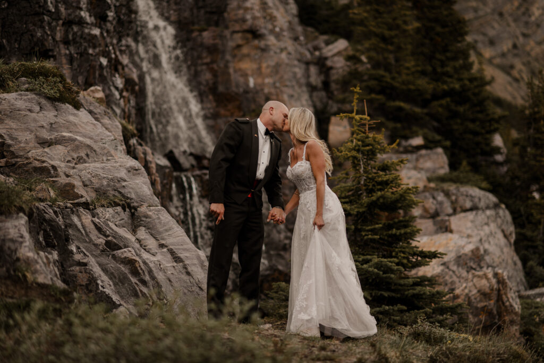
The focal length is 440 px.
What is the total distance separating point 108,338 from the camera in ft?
10.3

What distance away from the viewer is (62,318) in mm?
3639

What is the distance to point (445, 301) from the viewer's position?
8508 millimetres

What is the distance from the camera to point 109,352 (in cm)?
302

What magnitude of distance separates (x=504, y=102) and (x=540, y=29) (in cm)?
1296

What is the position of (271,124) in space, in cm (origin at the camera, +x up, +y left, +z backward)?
(74, 1, -571)

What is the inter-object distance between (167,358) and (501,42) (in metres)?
48.3

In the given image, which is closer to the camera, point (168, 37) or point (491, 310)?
point (491, 310)

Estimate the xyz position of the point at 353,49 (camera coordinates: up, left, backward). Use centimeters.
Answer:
(747, -458, -2483)

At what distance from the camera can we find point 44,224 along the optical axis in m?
4.72

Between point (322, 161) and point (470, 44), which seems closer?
point (322, 161)

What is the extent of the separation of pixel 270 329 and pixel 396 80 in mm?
19132

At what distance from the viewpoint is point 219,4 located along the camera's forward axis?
868 inches

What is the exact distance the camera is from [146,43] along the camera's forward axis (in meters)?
20.8

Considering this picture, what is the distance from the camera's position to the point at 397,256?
865 centimetres

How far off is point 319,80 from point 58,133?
19456mm

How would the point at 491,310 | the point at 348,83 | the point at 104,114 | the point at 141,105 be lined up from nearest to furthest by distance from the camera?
the point at 104,114
the point at 491,310
the point at 141,105
the point at 348,83

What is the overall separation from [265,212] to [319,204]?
14.5m

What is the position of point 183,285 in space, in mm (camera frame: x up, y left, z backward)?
(-1326, 1136, -5602)

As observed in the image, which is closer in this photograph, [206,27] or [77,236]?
[77,236]

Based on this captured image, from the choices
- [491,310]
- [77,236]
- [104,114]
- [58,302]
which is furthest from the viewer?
[491,310]

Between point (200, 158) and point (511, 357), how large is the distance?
15.4m

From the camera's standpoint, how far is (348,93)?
2295 cm
